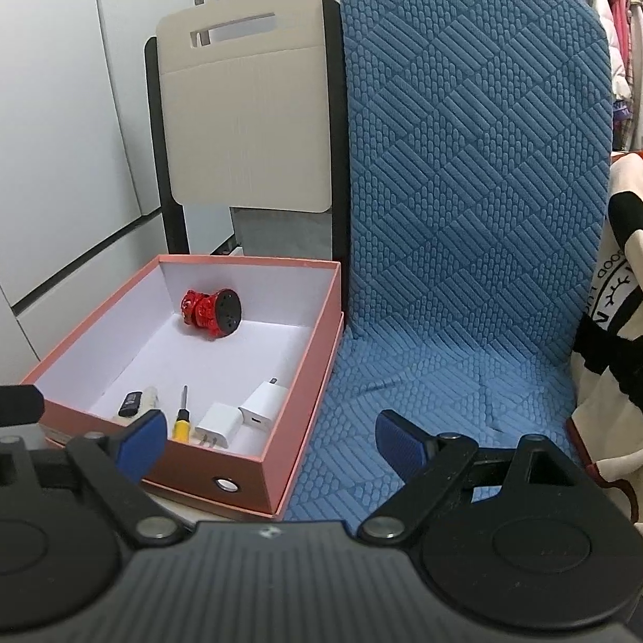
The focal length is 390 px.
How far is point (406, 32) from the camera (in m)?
0.35
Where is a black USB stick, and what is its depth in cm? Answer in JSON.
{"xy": [131, 404], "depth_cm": 46.0}
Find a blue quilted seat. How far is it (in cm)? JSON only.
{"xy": [448, 366], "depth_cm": 50.3}
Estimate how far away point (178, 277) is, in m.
0.64
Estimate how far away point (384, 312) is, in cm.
55.4
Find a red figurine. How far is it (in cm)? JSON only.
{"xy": [211, 312], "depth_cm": 58.6}
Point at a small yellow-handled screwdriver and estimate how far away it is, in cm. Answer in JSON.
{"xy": [182, 416], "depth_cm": 46.8}
